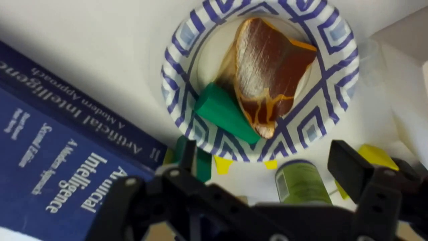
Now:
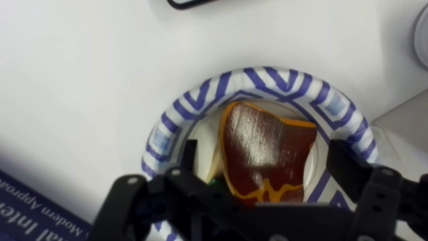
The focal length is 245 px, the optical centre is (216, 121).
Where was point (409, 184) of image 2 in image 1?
on the gripper
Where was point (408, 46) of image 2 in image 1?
out of view
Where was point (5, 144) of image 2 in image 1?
[42, 41]
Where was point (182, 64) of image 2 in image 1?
out of view
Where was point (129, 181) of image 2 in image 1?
on the gripper
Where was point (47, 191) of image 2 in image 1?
[83, 87]
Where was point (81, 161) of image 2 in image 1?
[111, 61]
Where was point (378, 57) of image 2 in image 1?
out of view
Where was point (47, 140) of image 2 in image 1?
[80, 39]
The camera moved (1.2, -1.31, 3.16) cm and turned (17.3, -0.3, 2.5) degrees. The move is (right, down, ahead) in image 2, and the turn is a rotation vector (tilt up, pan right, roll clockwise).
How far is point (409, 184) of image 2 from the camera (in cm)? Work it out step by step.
Same point in image 1: it moves with the camera, so can't triangulate
Depth ~ 11.4 cm
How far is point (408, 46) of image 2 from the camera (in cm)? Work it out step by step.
Same point in image 1: out of view, so can't triangulate
Depth ~ 16.4 cm
